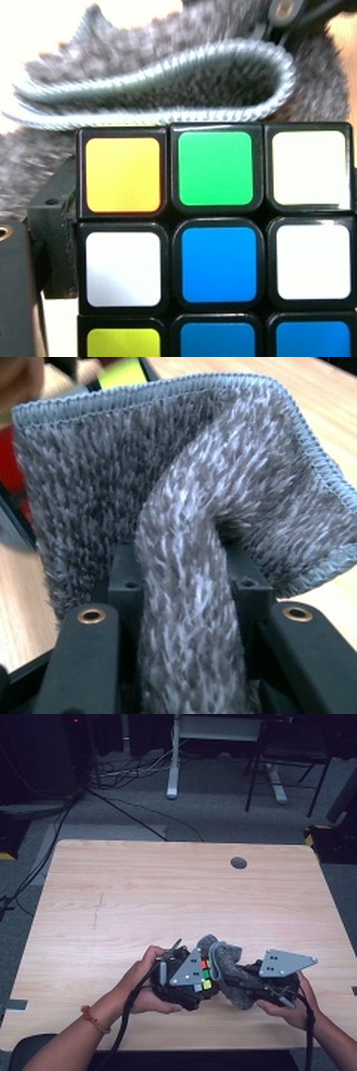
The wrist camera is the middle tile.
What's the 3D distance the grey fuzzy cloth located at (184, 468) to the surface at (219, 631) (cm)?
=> Roughly 4.1 centimeters.
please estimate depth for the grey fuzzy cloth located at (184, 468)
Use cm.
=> Roughly 8.5 centimeters.
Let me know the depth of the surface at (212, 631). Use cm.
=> Roughly 6.7 centimeters.
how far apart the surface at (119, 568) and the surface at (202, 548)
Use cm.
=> Roughly 2.2 centimeters.
